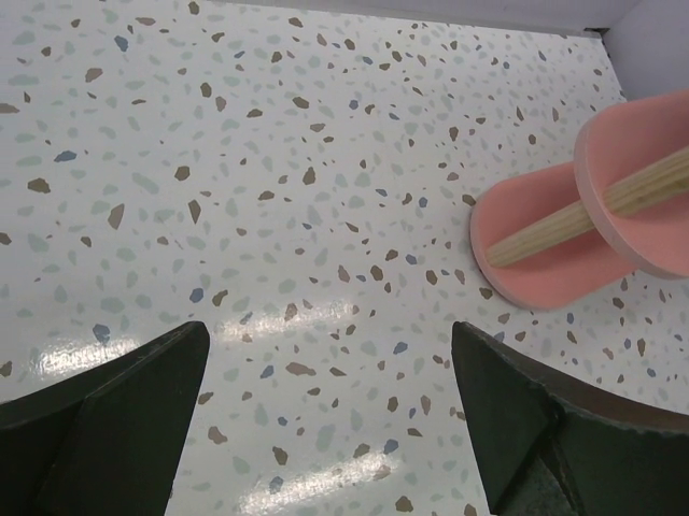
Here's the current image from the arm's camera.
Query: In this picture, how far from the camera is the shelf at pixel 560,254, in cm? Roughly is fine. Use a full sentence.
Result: The distance from the camera to the shelf at pixel 560,254 is 55 centimeters.
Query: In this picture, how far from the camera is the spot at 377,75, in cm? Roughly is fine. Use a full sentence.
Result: The distance from the camera to the spot at 377,75 is 58 centimeters.
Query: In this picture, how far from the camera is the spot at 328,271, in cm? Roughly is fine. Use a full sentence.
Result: The distance from the camera to the spot at 328,271 is 47 centimeters.
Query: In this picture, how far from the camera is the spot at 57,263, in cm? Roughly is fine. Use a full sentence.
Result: The distance from the camera to the spot at 57,263 is 39 centimeters.
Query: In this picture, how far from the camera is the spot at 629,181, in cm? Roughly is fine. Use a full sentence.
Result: The distance from the camera to the spot at 629,181 is 34 centimeters.
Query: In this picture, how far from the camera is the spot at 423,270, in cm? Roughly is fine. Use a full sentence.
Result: The distance from the camera to the spot at 423,270 is 51 centimeters.
